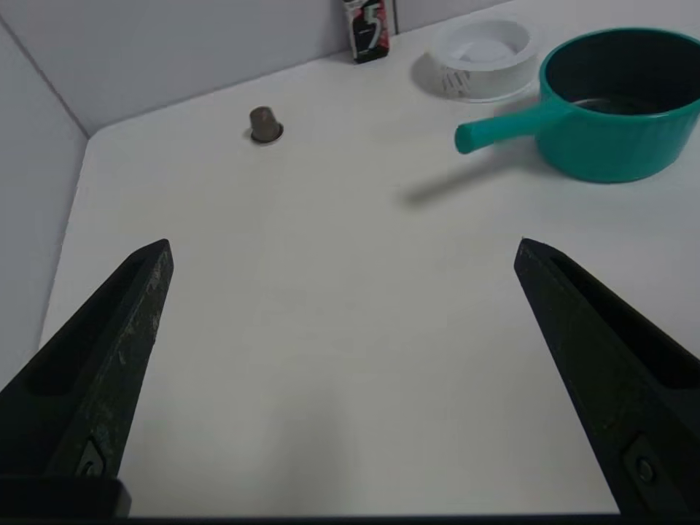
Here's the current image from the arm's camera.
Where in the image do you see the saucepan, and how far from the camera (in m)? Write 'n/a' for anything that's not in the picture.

628,102, 0.411 m

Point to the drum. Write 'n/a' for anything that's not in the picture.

n/a

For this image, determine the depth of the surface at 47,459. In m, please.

From the viewpoint of this photo, the surface at 47,459 is 0.059 m away.

